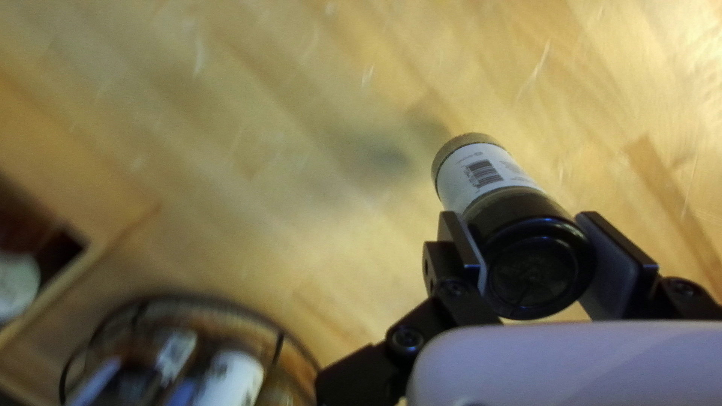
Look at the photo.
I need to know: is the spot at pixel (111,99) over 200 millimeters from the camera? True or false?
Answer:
True.
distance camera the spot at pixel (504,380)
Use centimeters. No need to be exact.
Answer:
7 centimeters.
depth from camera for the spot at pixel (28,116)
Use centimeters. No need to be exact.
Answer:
26 centimeters.
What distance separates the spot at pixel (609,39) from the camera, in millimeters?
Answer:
227 millimeters.
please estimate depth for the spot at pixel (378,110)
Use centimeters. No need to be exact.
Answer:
26 centimeters.
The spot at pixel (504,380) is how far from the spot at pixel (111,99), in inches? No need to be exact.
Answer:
12 inches.
